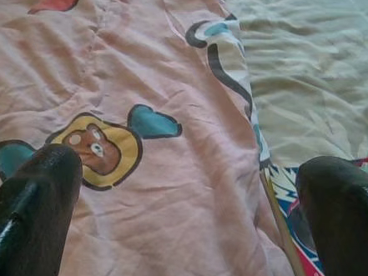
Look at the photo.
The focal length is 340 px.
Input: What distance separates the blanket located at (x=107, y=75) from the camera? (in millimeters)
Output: 302 mm
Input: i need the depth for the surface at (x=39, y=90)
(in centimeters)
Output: 26.9 cm
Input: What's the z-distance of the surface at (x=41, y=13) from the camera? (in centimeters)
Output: 32.6 cm
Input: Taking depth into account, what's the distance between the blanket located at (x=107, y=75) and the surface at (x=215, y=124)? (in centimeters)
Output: 10.9 cm
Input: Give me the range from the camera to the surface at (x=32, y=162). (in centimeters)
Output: 8.4 cm
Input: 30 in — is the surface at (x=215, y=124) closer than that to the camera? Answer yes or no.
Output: Yes
